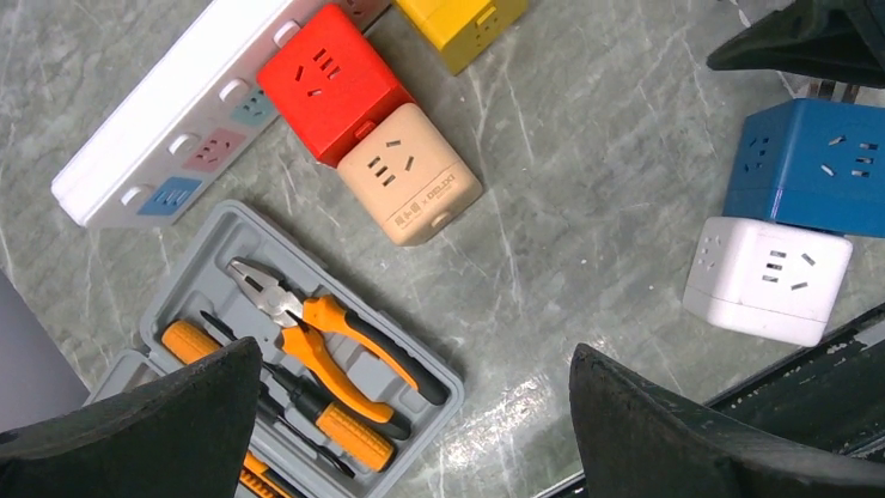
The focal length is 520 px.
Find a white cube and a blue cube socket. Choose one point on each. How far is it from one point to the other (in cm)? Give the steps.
White cube: at (767, 274), depth ≈ 25.6 cm
Blue cube socket: at (826, 155), depth ≈ 24.3 cm
Gap across the image ≈ 6.0 cm
Depth gap = 25.6 - 24.3 = 1.3 cm
Distance = √(gap across the image² + depth gap²) = √(6.0² + 1.3²) = 6.1 cm
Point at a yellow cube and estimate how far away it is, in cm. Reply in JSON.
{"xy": [461, 24], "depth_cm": 25.7}
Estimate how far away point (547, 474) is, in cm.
34.7
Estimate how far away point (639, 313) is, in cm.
32.4
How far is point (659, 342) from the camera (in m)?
0.324
